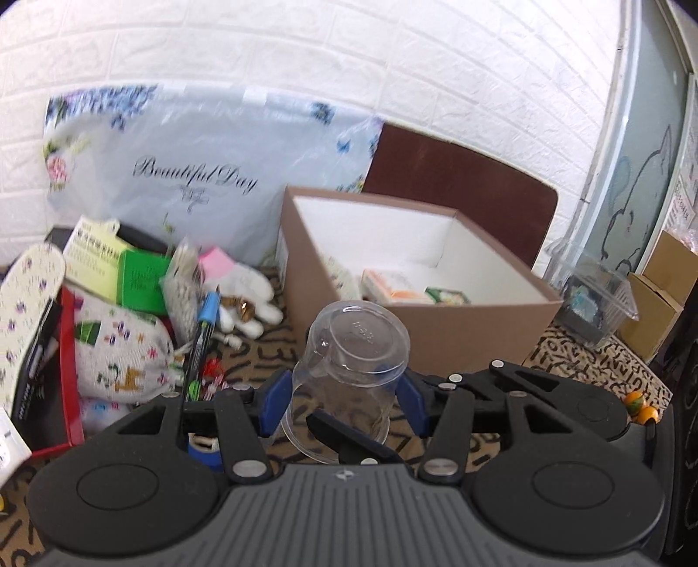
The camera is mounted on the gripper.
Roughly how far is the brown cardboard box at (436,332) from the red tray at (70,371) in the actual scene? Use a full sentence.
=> The brown cardboard box at (436,332) and the red tray at (70,371) sit about 30.0 centimetres from each other.
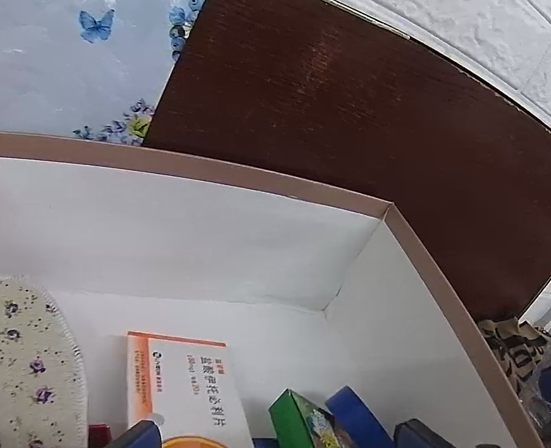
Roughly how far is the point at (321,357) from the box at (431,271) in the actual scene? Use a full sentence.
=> The point at (321,357) and the box at (431,271) sit about 11.3 centimetres from each other.
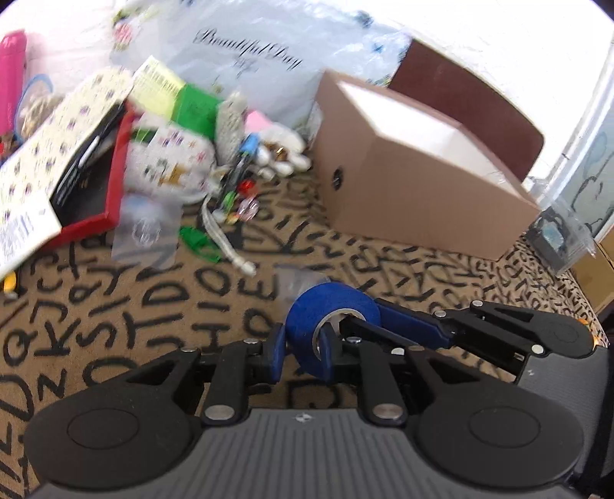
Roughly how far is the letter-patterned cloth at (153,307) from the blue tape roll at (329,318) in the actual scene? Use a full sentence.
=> The letter-patterned cloth at (153,307) and the blue tape roll at (329,318) sit about 12.4 centimetres from each other.
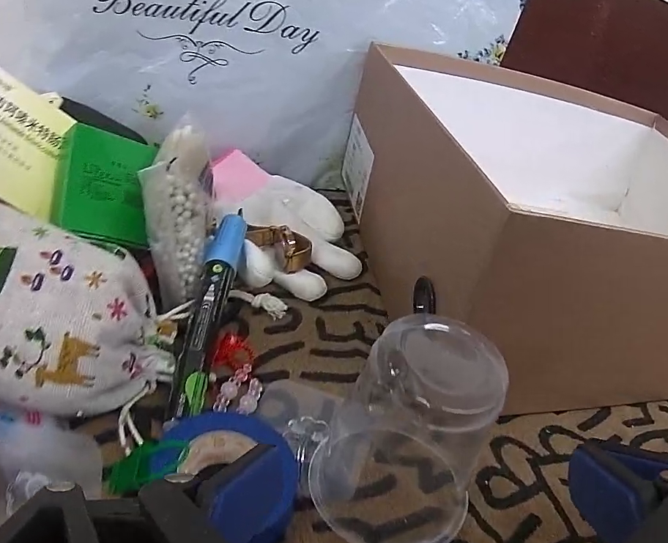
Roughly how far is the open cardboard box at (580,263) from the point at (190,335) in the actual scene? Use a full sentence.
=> The open cardboard box at (580,263) and the point at (190,335) sit about 17.3 centimetres from each other.
